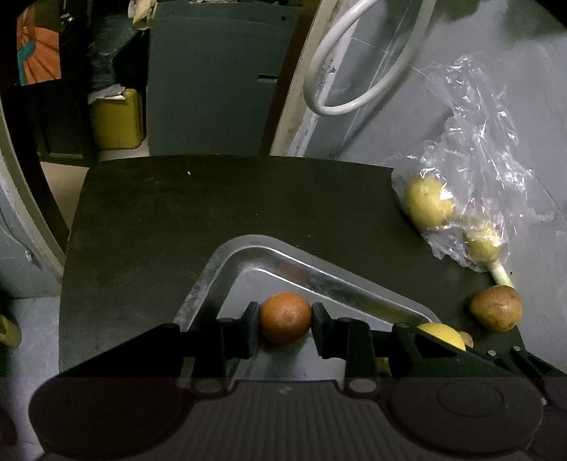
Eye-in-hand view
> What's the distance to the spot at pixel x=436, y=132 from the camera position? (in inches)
14.3 in from the camera.
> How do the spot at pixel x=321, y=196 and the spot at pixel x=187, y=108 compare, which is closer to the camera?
The spot at pixel x=321, y=196 is in front.
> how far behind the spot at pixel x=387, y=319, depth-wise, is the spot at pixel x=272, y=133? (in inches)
About 17.7 in.
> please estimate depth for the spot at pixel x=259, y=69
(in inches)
Roughly 28.8 in.
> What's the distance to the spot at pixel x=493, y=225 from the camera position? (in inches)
Looks like 9.5 in.
